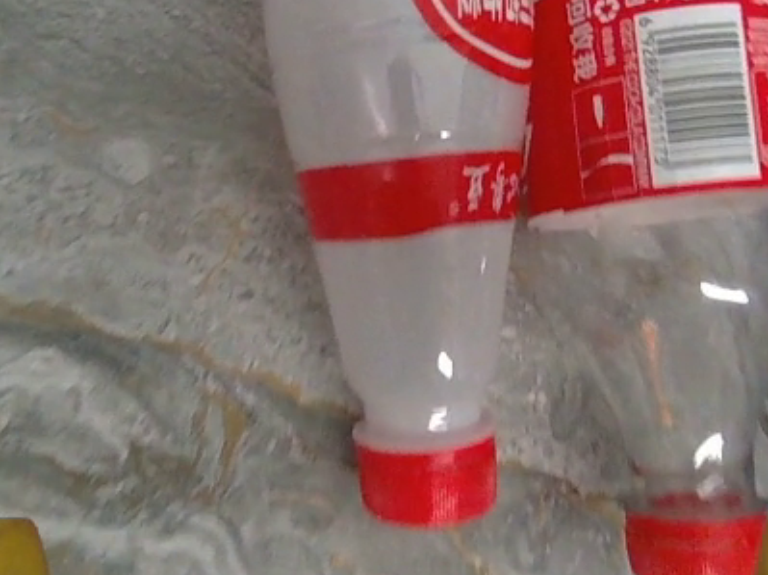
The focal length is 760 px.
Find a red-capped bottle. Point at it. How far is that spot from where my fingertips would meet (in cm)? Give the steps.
Where the fingertips would meet: at (397, 558), depth: about 9.3 cm
Red-capped bottle: at (407, 197), depth: about 13.6 cm
Forward = object depth - fingertip depth = 13.6 - 9.3 = 4.3 cm
Right of the fingertips: about 0.2 cm
Down from the fingertips: about -4.9 cm
Straight-line distance = sqrt(forward^2 + right^2 + down^2) = sqrt(4.3^2 + 0.2^2 + (-4.9)^2) = 6.5 cm
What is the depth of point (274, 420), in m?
0.171
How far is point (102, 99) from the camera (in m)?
0.165
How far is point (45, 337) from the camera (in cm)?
15.8
